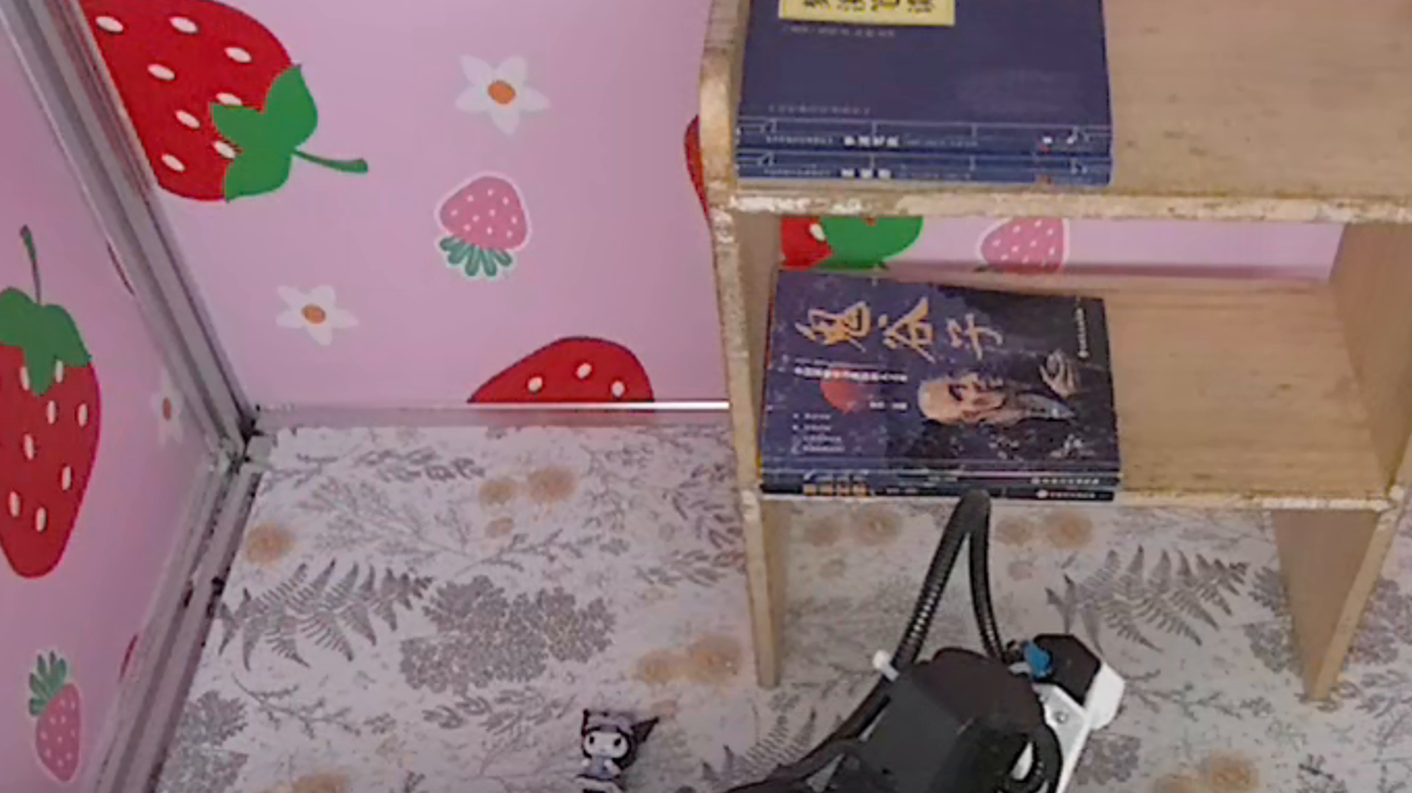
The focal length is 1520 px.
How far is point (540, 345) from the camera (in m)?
1.24
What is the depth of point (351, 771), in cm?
103.3
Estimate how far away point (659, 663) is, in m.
1.09
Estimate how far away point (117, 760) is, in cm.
109.3
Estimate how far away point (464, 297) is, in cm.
119.1
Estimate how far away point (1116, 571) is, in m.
1.15
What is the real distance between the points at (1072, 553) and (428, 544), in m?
0.49
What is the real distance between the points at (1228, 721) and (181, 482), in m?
0.85
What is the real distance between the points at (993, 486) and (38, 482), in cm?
63.7
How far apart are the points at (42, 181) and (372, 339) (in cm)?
25.9
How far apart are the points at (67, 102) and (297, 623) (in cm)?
38.4
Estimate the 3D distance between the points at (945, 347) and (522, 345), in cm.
44.4
